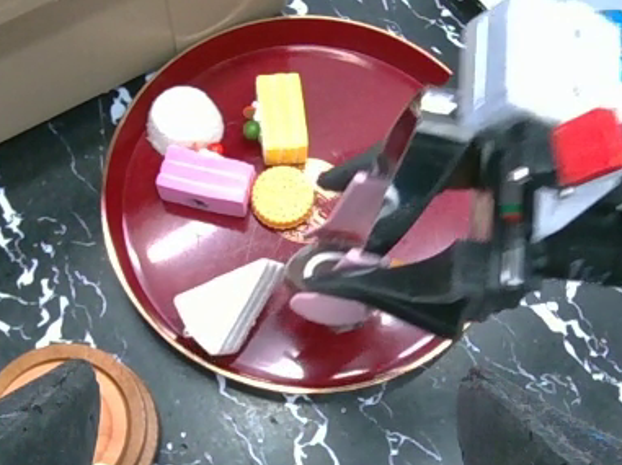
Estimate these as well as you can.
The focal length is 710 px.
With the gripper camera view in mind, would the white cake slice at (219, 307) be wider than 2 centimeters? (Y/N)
Y

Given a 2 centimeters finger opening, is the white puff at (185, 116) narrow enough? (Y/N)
N

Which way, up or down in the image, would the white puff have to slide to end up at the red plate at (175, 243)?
down

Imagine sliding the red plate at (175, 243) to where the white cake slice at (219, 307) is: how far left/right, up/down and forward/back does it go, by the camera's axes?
right by 3.8 centimeters, then down by 4.6 centimeters, then back by 5.9 centimeters

